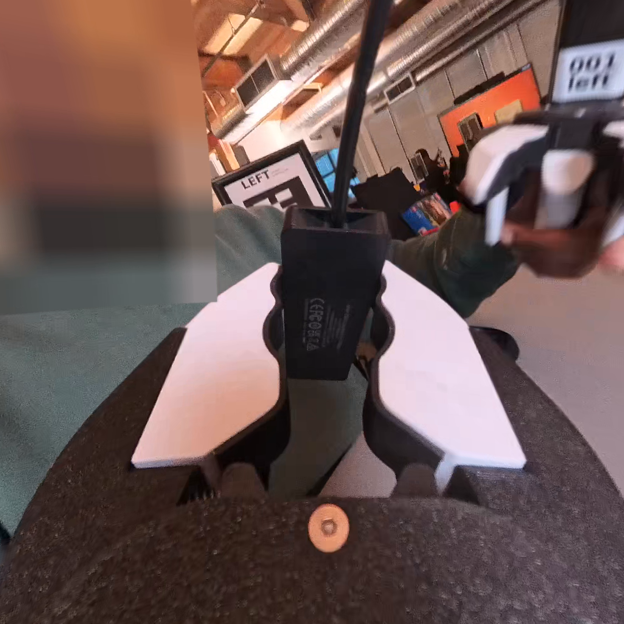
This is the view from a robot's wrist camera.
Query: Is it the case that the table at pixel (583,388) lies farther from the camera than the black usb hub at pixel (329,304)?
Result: yes
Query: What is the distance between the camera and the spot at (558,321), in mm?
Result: 384 mm
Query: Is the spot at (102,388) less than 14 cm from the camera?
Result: no
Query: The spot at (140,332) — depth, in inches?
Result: 11.2 in
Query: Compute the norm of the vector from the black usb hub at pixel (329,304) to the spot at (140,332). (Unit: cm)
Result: 22.0 cm
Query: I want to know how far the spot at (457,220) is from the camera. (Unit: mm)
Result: 327 mm
